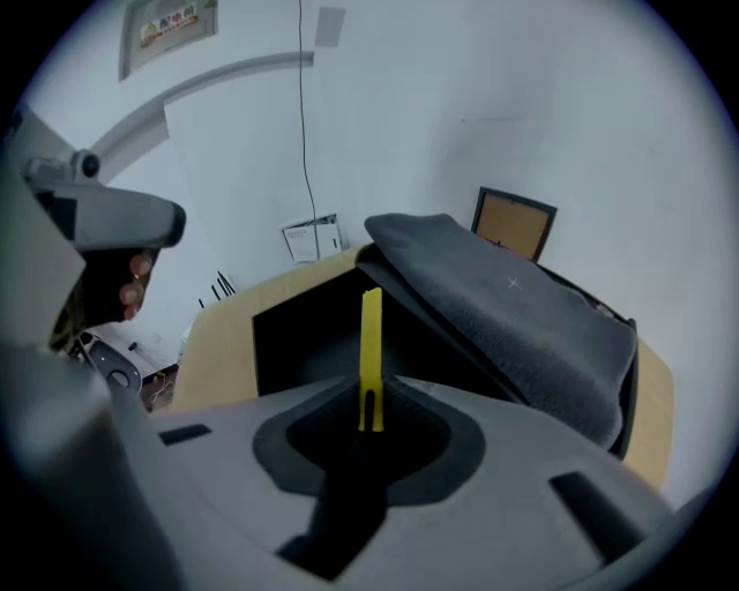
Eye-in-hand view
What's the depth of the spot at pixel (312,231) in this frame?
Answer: 78.6 cm.
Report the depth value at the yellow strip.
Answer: Estimated at 11.1 cm.
